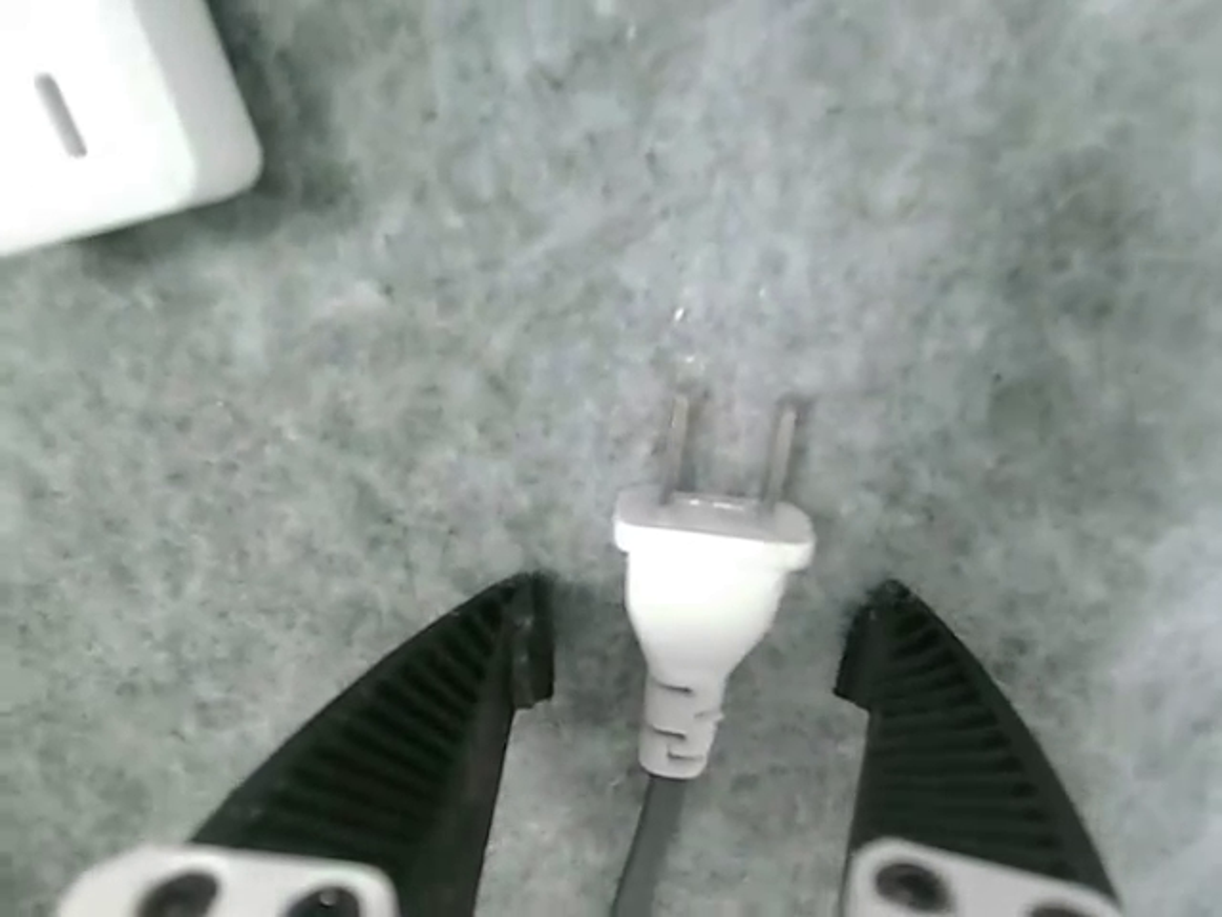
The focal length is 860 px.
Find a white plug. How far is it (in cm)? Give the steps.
Pixel: (711, 558)
Endpoints: (627, 594), (786, 575)
Apparent size = √((786 - 627)² + (594 - 575)²) = 160 px
Actual size ≈ 2.3 cm
Depth = focal length × actual size / apparent size = 860 × 2.3 / 160 = 12.4 cm
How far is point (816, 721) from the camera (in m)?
0.147
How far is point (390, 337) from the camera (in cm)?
11.8
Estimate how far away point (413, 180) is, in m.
0.111
